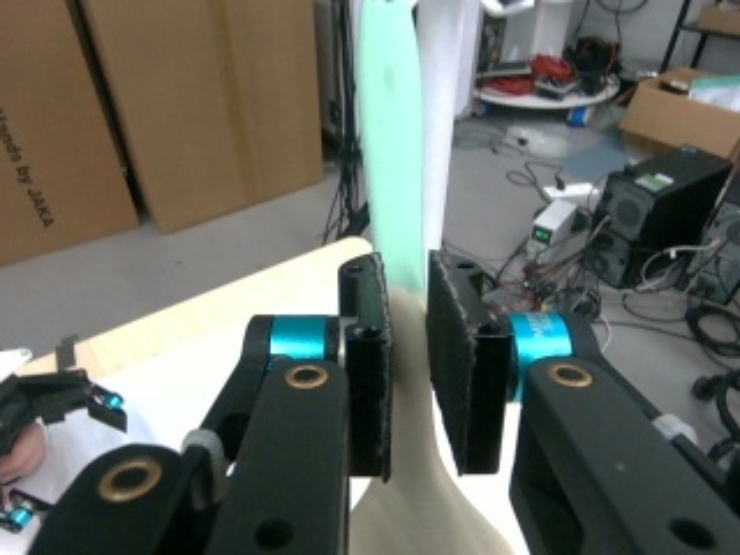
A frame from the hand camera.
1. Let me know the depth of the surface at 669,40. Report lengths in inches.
Around 107.1 inches.
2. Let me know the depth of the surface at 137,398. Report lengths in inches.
Around 21.3 inches.
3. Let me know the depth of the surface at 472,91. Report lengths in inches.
Around 107.4 inches.
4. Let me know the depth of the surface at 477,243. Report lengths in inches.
Around 76.0 inches.
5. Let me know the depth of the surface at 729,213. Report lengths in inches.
Around 57.3 inches.
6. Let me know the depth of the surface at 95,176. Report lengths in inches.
Around 71.6 inches.
